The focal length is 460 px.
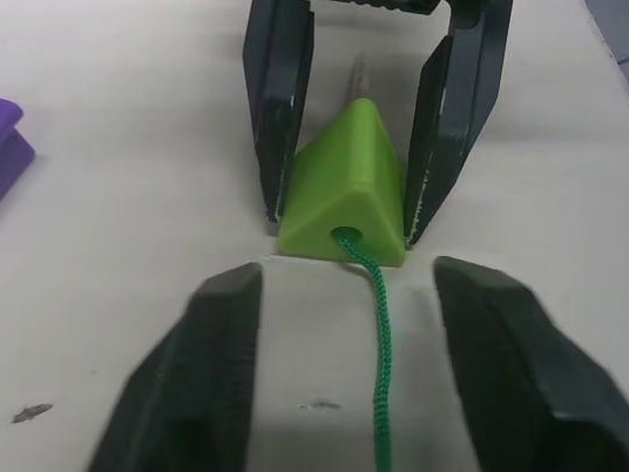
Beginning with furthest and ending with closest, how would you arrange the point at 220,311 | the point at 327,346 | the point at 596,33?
the point at 596,33 > the point at 327,346 > the point at 220,311

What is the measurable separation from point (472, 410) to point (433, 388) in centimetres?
1.6

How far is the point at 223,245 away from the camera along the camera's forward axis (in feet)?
0.38

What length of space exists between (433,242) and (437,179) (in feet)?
0.07

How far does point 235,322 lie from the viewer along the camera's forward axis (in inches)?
2.83

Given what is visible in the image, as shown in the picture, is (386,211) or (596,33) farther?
(596,33)

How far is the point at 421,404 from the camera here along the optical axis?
9.4cm

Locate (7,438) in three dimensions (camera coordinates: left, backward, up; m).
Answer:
(0.061, -0.090, -0.040)

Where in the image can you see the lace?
(385, 346)

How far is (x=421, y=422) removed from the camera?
0.09 meters

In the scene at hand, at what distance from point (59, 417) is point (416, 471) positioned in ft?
0.23

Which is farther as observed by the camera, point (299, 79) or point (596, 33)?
point (596, 33)

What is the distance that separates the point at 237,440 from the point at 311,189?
5.8 cm

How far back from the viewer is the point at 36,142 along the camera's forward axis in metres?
0.14

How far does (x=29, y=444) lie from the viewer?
0.292 ft

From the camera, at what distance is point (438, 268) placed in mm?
101

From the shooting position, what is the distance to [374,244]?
0.11m

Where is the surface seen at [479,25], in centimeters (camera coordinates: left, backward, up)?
(-3.8, -10.7, 4.9)
